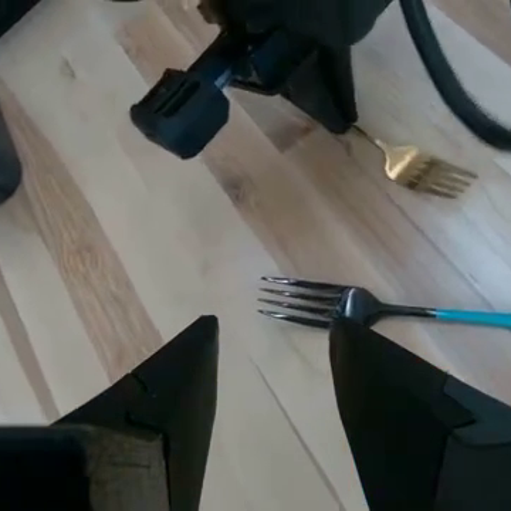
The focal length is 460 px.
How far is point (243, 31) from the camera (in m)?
0.224
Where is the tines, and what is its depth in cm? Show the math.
Location: (427, 173)
Edges: (410, 167), (465, 191)
Size in the image = sqrt((465 - 410)^2 + (191 - 167)^2) = 60 px
Actual size: about 3.2 cm
Distance from the camera = focal length * actual size / size in the image = 460 * 3.2 / 60 = 24.5 cm
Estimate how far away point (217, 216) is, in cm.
30.4
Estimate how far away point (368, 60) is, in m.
0.295
